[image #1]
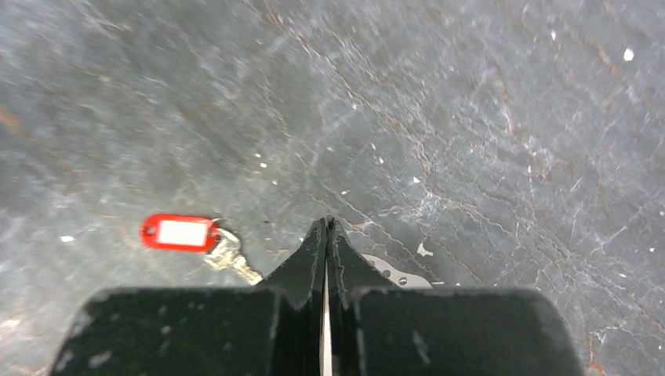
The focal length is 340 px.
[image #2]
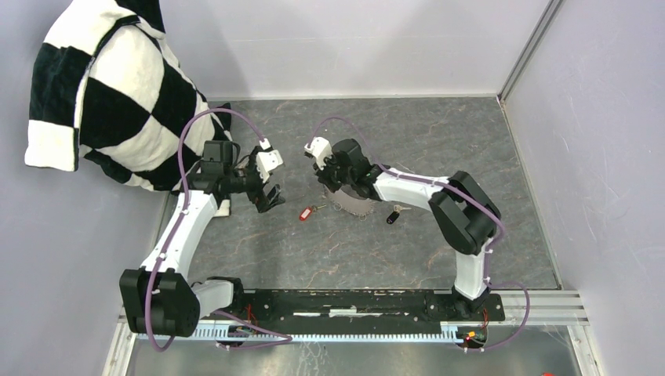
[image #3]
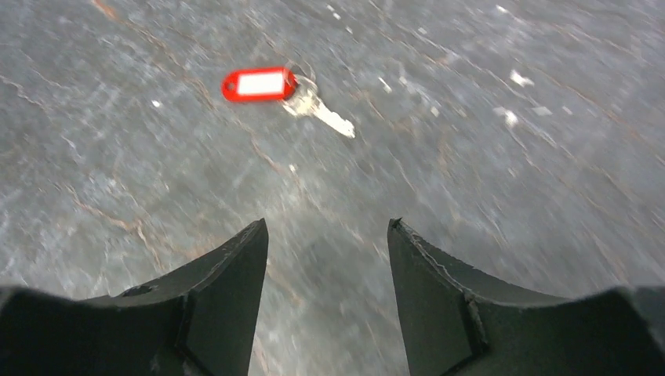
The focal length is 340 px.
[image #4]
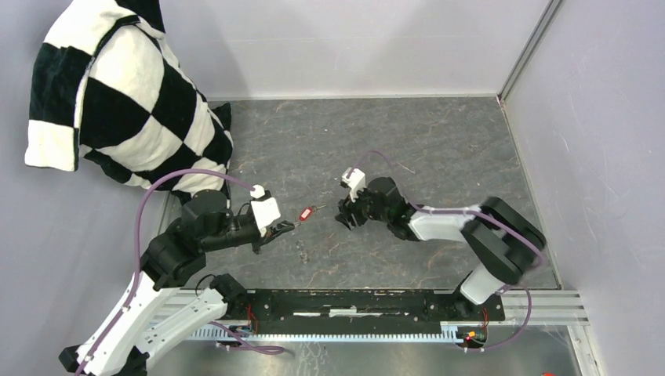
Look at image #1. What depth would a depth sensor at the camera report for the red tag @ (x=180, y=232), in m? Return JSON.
{"value_m": 0.211}
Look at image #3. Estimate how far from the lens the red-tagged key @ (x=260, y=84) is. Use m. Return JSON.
{"value_m": 0.211}
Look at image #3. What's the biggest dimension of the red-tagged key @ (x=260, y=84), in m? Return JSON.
{"value_m": 0.050}
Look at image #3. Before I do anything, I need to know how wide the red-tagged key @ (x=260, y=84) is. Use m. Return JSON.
{"value_m": 0.022}
